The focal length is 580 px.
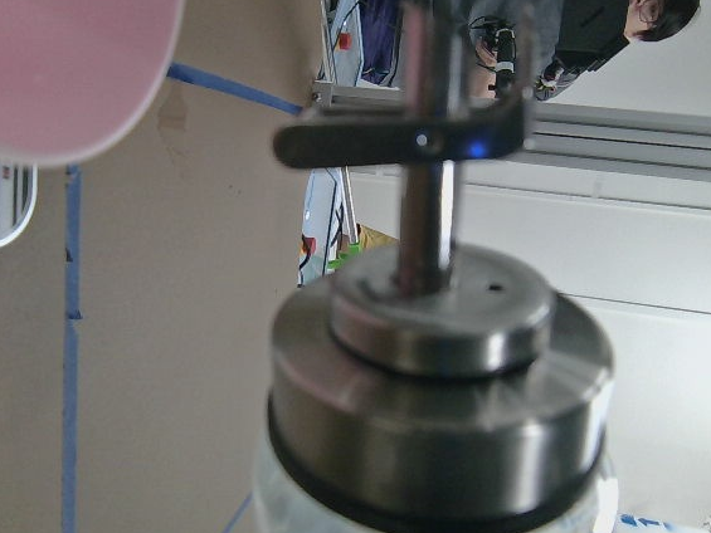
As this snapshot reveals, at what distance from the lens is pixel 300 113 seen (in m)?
0.597

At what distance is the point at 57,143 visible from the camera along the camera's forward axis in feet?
0.267

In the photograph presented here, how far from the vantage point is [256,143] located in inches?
19.26

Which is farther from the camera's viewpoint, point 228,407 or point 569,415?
point 228,407

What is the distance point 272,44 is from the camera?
0.494m

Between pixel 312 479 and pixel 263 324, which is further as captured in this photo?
pixel 263 324

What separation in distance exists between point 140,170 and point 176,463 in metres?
0.220

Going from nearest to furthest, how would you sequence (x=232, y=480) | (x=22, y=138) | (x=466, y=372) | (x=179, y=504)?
(x=22, y=138)
(x=466, y=372)
(x=179, y=504)
(x=232, y=480)

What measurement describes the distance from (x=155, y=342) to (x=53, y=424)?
0.094m

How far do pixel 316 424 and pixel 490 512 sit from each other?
4.9 cm

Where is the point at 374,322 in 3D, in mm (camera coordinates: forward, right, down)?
(157, 5, 15)

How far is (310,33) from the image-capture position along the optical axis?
596mm

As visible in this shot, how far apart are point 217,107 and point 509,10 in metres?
1.377

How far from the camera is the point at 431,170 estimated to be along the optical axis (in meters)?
0.157

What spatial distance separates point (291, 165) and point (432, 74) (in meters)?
0.044

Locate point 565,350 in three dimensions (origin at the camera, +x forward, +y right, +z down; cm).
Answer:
(17.5, 6.3, 2.5)

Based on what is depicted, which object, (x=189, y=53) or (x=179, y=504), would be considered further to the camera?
(x=179, y=504)

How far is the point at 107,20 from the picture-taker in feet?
0.334

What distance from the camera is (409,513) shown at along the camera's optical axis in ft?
0.485

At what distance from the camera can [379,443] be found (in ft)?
0.476

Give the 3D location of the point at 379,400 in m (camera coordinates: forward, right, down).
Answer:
(0.148, 0.006, 0.034)

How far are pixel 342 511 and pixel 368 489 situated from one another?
0.040 feet

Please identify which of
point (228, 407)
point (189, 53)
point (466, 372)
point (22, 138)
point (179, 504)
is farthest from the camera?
point (228, 407)
